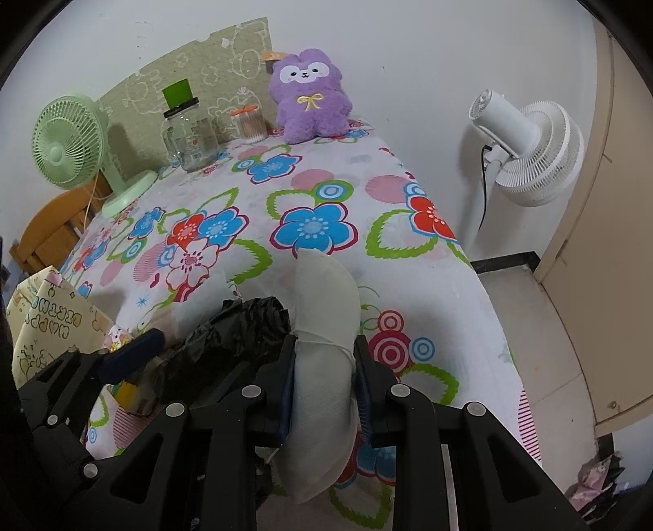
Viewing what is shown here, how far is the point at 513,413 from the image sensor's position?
106mm

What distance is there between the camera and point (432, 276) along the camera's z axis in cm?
18.0

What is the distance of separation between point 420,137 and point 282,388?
664mm

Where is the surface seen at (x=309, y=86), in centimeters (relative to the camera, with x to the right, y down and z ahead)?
(-2.7, -33.8, 34.3)

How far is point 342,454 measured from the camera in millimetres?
81

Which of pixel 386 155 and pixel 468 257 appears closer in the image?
pixel 386 155

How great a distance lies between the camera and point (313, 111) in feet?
1.18

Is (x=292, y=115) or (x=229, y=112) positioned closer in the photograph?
(x=292, y=115)

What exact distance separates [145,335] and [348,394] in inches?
5.40

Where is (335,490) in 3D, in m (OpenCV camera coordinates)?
(0.006, 0.114, 0.101)

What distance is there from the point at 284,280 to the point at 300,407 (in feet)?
0.41

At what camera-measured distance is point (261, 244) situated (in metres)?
0.23

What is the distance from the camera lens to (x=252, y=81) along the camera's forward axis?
1.331ft

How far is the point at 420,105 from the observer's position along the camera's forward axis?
46.9 cm

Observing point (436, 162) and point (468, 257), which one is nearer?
point (436, 162)

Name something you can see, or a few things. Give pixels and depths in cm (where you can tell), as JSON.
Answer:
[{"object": "white soft pouch", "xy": [327, 322], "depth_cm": 9.7}, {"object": "white floor fan", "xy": [527, 155]}]

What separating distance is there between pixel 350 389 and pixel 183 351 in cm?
10.3

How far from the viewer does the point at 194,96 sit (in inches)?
15.84
